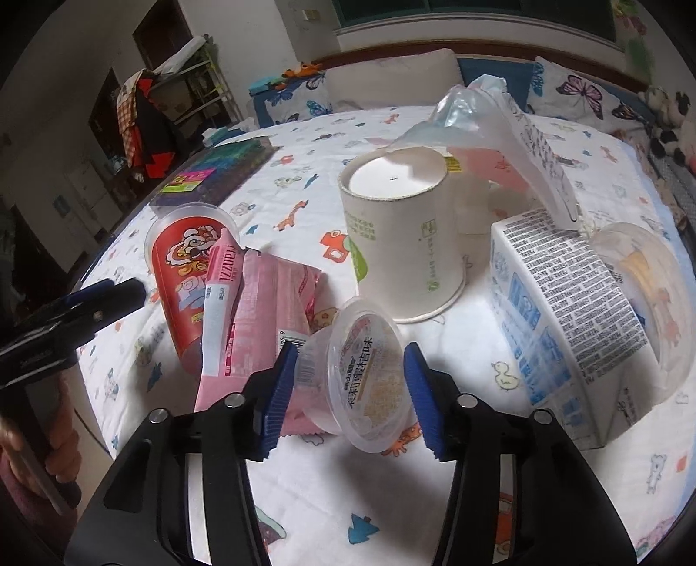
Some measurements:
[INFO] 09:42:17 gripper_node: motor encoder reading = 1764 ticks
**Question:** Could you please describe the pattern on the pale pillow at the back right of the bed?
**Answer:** The pillow has a butterfly pattern on it.

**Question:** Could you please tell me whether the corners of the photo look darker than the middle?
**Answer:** Yes, the corners are noticeably darker than the middle of the photo.

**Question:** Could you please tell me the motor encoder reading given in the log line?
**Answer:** The motor encoder reading is 1764 ticks.

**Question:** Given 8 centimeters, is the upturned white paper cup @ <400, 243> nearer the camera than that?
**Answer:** no

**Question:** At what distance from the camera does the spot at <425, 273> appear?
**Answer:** approximately 13.1 centimeters

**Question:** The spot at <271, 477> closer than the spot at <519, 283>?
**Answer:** no

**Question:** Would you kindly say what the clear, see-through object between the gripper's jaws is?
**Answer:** It is a small clear plastic cup with dark printed writing on it.

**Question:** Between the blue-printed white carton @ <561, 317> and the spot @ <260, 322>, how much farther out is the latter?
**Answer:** approximately 4.4 centimeters

